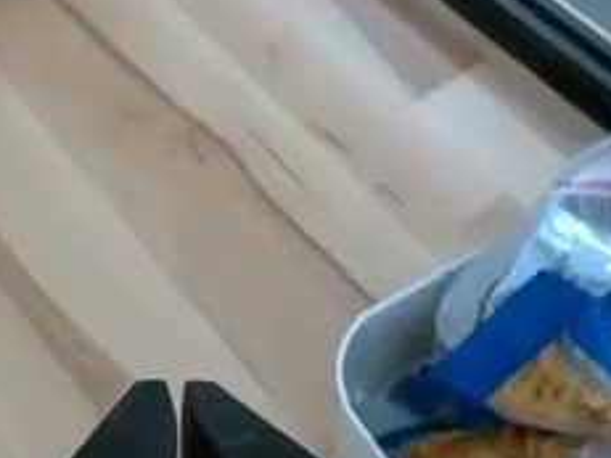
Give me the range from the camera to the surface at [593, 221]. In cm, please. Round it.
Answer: about 24 cm
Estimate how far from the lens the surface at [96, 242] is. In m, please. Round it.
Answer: about 0.34 m
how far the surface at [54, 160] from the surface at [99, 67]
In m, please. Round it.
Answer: about 0.05 m
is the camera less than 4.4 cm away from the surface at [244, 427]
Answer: no
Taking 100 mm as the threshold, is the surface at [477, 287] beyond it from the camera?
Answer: yes
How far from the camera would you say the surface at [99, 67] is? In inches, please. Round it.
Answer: about 15 in
